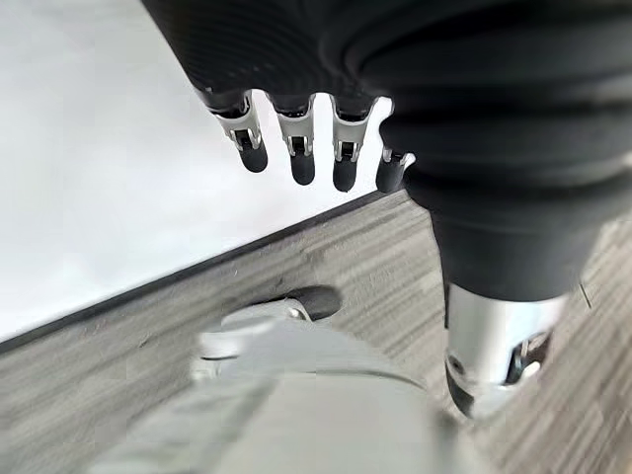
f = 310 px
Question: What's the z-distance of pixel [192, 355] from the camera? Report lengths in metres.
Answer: 0.516 metres.

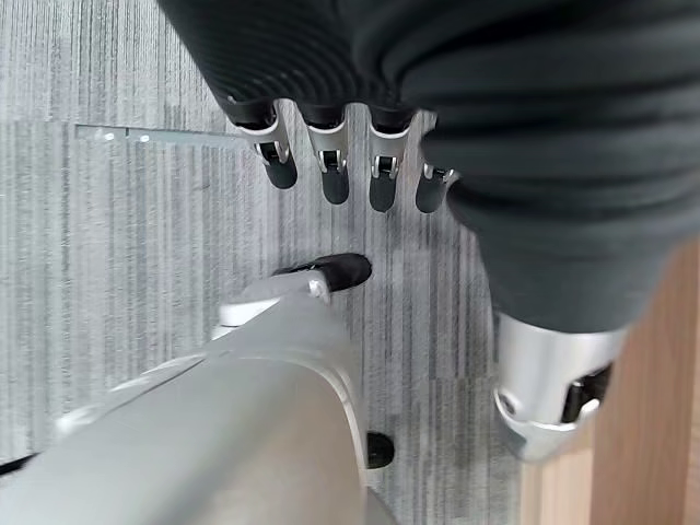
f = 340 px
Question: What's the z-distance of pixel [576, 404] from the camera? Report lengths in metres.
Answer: 0.077 metres.

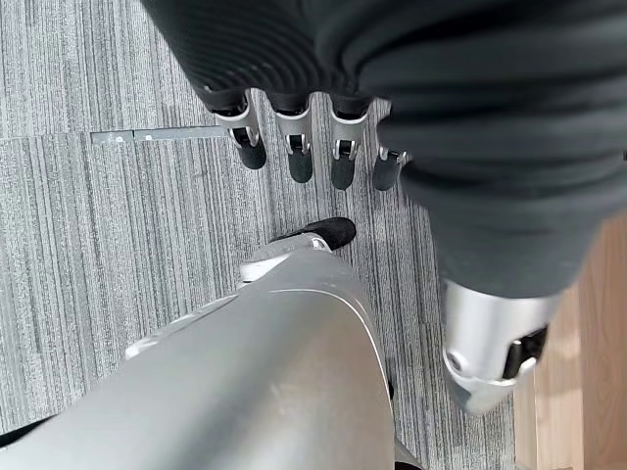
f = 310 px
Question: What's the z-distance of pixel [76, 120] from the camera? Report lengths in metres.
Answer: 0.582 metres.

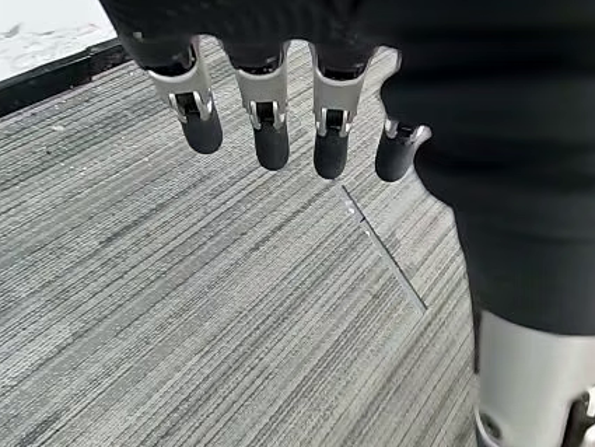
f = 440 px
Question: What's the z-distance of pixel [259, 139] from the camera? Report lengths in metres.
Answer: 0.189 metres.

